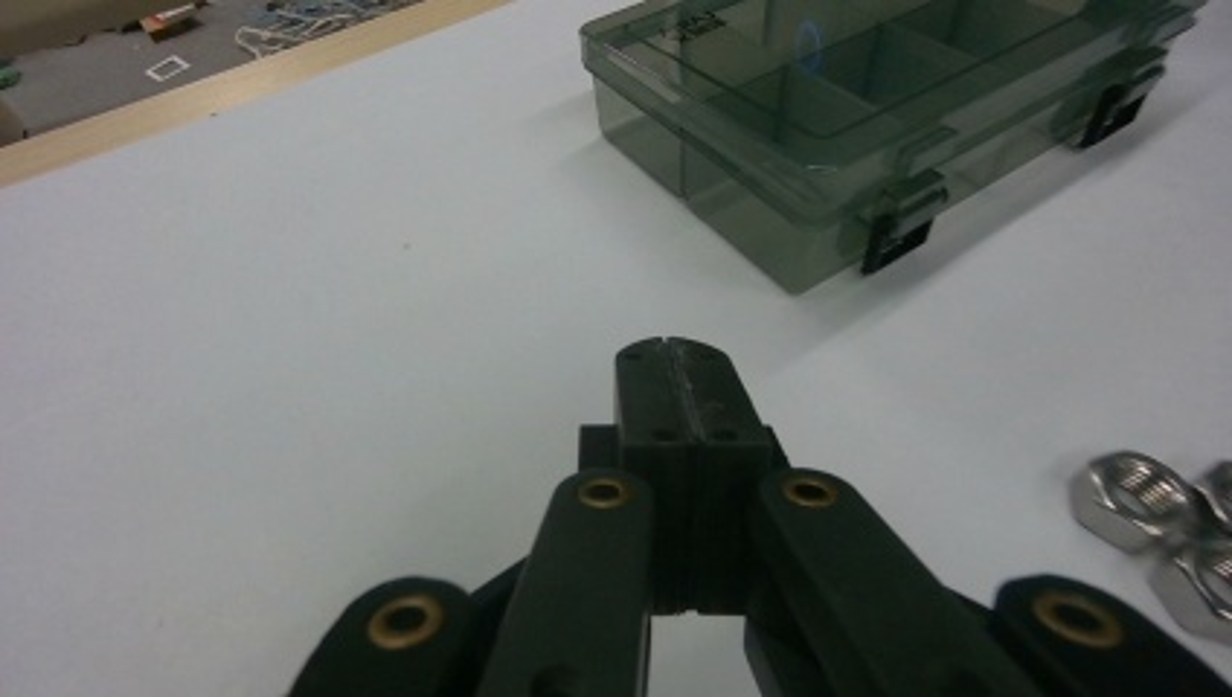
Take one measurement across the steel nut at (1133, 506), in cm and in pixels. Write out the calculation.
Real size ≈ 2.3 cm
Edges: (1133, 454), (1133, 550)
Apparent size = 550 - 454 = 96 px
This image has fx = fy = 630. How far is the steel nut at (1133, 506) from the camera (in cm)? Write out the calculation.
Distance from the camera = focal length × real size / apparent size = 630 × 2.3 / 96 = 15.1 cm
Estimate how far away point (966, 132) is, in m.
0.195
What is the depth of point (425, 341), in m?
0.211
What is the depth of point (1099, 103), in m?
0.229
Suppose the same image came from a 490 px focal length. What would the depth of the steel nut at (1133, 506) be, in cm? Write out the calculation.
Distance from the camera = focal length × real size / apparent size = 490 × 2.3 / 96 = 11.7 cm
